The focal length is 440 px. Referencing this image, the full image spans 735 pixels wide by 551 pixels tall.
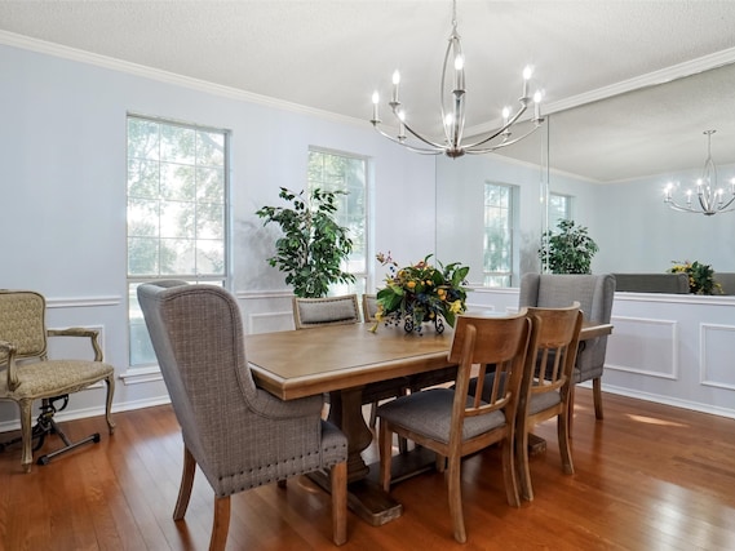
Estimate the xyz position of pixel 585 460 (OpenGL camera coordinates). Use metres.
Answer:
(1.25, -1.06, -2.53)

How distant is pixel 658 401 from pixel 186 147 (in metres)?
4.53

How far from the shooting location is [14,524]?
1886mm

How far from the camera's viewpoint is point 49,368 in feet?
8.75

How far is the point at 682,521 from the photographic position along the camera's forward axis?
75.6 inches

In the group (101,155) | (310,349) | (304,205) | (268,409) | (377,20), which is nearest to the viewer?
(268,409)

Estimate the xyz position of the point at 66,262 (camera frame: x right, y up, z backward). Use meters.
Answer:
(-2.24, 0.10, -3.21)

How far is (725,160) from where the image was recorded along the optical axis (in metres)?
3.32

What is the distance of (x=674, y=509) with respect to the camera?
202 cm

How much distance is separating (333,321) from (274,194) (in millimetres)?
1806

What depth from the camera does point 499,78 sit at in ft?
12.0

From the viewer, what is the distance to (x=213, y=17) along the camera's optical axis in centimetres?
277

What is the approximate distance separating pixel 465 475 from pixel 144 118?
3595mm

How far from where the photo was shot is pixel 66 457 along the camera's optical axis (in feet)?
8.41

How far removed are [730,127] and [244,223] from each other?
13.1 ft

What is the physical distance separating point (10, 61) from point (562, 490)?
4.38 meters

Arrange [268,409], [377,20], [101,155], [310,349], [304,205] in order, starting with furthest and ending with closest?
[304,205] > [101,155] > [377,20] > [310,349] > [268,409]

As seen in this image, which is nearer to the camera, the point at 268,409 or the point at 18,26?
the point at 268,409

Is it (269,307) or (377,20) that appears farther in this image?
(269,307)

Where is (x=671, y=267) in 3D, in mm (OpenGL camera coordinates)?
(2519, 65, -3659)

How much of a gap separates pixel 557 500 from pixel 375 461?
95 cm

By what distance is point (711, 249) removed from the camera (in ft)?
11.2

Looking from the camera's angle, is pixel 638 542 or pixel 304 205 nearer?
pixel 638 542
